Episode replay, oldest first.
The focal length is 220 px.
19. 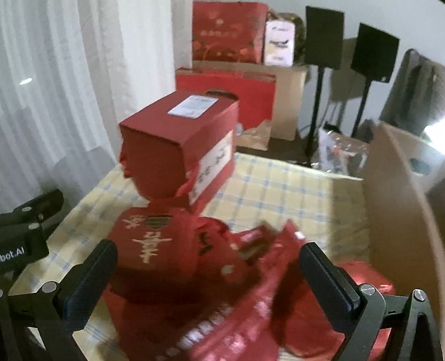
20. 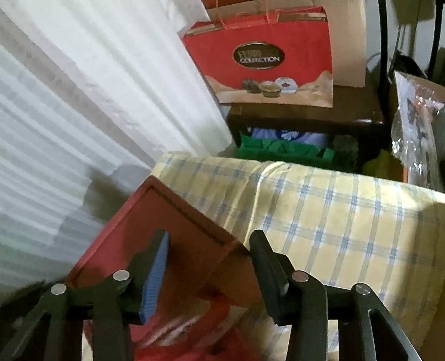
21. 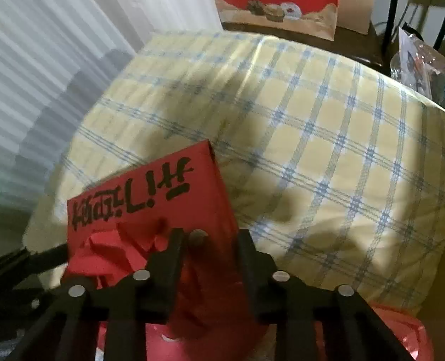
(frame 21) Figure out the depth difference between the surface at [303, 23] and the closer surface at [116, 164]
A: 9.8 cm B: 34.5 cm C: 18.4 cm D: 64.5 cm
C
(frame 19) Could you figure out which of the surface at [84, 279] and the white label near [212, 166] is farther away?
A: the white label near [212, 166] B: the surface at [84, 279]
A
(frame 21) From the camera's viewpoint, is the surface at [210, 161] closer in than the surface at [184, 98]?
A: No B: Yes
B
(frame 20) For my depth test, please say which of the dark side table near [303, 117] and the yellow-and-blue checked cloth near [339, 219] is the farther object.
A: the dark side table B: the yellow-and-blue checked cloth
A
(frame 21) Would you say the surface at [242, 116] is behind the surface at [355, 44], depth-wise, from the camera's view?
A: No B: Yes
A
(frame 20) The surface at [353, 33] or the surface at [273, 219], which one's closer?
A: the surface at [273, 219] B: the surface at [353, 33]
A
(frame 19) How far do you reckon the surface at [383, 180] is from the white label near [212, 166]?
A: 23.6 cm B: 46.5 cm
A
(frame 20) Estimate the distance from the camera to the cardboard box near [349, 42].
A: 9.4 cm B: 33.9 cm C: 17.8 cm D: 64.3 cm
B
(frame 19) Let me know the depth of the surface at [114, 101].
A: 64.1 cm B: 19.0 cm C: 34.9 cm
C
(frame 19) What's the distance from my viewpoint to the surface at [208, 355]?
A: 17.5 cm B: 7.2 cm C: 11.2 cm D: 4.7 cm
C
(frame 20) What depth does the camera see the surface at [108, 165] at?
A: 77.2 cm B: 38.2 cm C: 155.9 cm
B
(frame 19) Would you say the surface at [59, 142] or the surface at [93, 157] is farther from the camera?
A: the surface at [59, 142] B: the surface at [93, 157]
B
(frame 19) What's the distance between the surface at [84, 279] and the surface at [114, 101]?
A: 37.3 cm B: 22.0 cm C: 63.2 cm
A
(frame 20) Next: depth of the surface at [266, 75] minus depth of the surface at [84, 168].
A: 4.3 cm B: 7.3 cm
B
